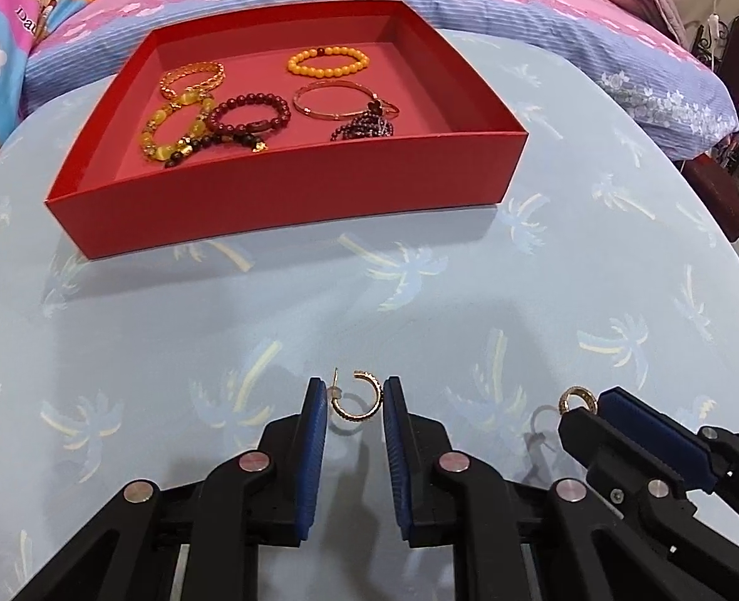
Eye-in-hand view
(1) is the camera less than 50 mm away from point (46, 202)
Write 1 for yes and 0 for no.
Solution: 0
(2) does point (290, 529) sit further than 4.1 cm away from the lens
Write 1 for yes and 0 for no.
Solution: 1
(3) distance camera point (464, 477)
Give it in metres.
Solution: 0.075 m
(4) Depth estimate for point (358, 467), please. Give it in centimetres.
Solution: 13.8 cm
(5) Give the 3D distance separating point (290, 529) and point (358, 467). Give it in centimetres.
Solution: 7.4 cm
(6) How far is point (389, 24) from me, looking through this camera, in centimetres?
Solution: 30.4 cm
